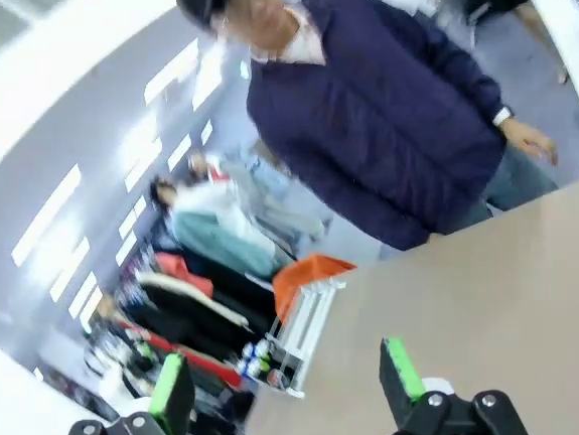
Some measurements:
Input: Does the point at column 552, row 314 fall at a range of less than 31 in from the camera? (Y/N)
Output: Y
Input: camera to the point at column 293, row 97 distance pls
Give it in inches. Use a full sentence.
Output: From the look of it, the point at column 293, row 97 is 27.1 in from the camera.
Input: What's farther from the viewpoint: the point at column 326, row 268 or the point at column 499, row 142? Use a full sentence.
Output: Looking at the point at column 326, row 268 and the point at column 499, row 142, the one further back is the point at column 326, row 268.
Input: For this image, determine the depth of the point at column 306, row 47. Give it in inches. Use a full sentence.
Output: The z-distance from the camera to the point at column 306, row 47 is 25.5 in.
Input: How far does the point at column 414, row 62 lie from the point of view of this shot? Give it in inches. Use a full sentence.
Output: The range from the camera to the point at column 414, row 62 is 25.4 in.
Input: does the point at column 484, row 294 sit further than 40 in away from the lens
(Y/N)
Output: N
